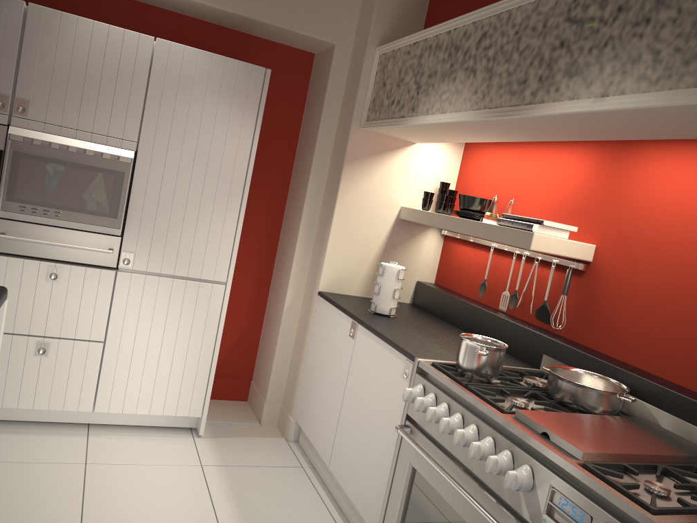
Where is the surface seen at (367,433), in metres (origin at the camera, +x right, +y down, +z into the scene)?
(0.09, 0.85, 3.00)

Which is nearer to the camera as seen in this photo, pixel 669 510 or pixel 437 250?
pixel 669 510

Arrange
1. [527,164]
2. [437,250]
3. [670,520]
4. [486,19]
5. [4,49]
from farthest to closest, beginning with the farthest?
[437,250], [527,164], [4,49], [486,19], [670,520]

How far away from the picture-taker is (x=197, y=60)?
3372mm

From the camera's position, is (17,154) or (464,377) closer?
(464,377)

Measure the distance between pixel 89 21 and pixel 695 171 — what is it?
9.74 feet

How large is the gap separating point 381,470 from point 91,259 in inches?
75.7

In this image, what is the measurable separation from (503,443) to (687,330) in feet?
3.13

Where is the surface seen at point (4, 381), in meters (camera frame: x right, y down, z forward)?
(-1.86, 0.65, 3.30)

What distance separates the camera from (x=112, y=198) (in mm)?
3315

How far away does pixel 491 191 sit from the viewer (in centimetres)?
375

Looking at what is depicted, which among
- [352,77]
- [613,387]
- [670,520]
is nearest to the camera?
[670,520]

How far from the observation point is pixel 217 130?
3.48 m

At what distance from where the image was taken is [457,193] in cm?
410

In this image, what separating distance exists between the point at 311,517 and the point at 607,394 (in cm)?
165

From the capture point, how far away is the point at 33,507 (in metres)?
2.73

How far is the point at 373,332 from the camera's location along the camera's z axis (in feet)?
10.1

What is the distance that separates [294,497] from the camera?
328 cm

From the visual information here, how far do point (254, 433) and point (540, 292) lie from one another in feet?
6.84

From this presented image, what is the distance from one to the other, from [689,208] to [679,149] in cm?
27

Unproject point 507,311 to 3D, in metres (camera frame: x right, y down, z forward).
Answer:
(0.90, 0.28, 3.44)

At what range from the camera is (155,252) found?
3470mm

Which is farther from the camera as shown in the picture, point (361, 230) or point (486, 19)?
point (361, 230)
